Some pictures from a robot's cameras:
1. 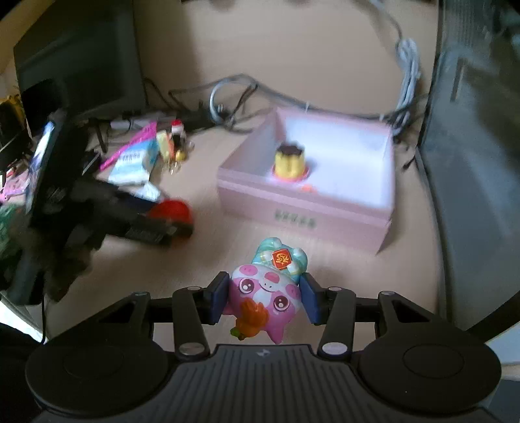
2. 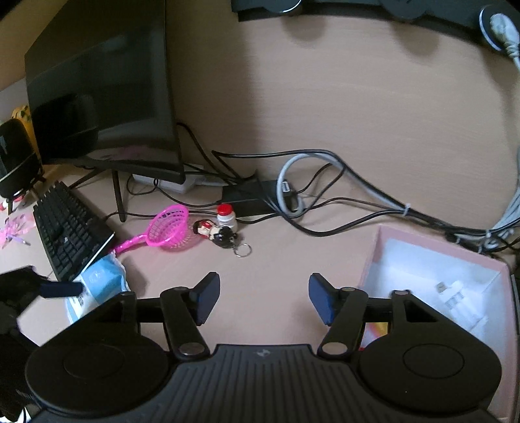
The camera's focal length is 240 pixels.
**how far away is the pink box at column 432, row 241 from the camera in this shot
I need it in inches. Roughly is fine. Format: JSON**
{"estimate_in": 8}

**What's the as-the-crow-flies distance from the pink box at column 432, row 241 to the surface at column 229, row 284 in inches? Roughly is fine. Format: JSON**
{"estimate_in": 9}

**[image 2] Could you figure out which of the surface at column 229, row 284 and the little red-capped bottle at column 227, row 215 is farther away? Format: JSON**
{"estimate": "little red-capped bottle at column 227, row 215"}

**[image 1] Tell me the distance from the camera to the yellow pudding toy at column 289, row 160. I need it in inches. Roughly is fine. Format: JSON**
{"estimate_in": 12}

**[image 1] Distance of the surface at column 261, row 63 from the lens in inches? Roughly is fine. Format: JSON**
{"estimate_in": 15}

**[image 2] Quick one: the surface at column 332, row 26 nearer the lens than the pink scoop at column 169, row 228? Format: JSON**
{"estimate": true}

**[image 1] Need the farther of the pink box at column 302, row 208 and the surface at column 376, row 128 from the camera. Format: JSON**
{"estimate": "surface at column 376, row 128"}

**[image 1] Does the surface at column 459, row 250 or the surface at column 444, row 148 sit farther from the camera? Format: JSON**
{"estimate": "surface at column 444, row 148"}

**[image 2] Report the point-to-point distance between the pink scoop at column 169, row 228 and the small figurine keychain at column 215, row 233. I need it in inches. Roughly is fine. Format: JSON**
{"estimate_in": 3}

